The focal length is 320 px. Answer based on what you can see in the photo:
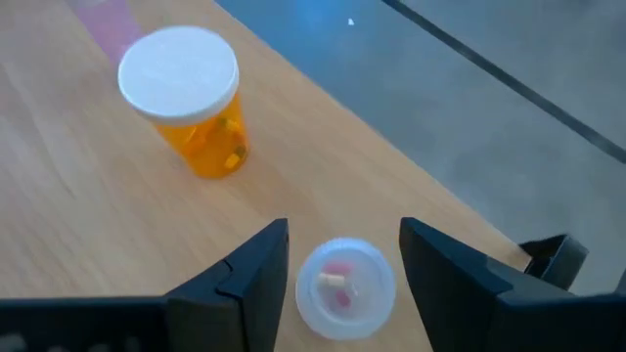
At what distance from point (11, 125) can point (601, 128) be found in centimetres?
150.0

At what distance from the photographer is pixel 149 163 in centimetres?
17.9

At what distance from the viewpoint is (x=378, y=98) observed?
3.424ft

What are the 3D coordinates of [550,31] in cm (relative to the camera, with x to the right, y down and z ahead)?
(93.5, -59.1, 128.3)

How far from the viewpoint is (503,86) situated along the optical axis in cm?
112.3

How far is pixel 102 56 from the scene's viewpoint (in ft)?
0.68

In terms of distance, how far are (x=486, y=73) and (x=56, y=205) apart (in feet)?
4.20

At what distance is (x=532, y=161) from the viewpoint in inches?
39.47

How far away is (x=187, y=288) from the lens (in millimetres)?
61

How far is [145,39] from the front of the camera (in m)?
0.13

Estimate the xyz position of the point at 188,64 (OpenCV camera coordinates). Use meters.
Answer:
(-0.052, -0.044, 0.124)

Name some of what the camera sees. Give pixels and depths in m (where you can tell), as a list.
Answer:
- clear bottle (344, 288)
- shelf orange bottle (191, 108): 0.117 m

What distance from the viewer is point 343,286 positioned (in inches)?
6.25

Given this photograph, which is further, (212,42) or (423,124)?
(423,124)

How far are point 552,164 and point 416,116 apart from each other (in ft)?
1.50

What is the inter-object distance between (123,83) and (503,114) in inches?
46.80

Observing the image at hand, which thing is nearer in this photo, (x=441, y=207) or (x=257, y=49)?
(x=441, y=207)

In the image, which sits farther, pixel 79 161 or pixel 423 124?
pixel 423 124
